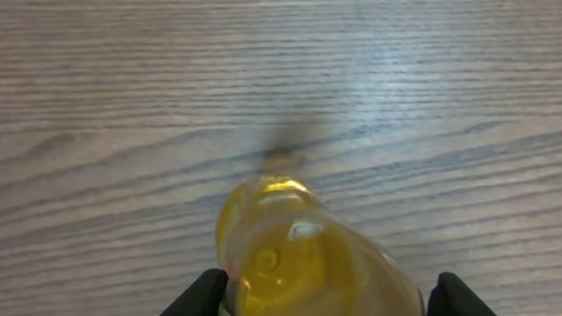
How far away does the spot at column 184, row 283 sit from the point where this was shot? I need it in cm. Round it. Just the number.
28
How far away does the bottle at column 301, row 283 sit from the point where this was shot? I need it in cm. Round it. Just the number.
9
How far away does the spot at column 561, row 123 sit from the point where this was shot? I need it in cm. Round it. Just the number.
25
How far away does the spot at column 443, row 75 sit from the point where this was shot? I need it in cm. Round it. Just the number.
26
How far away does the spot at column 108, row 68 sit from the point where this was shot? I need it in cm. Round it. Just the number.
28
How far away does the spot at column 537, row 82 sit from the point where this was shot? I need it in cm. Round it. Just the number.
25
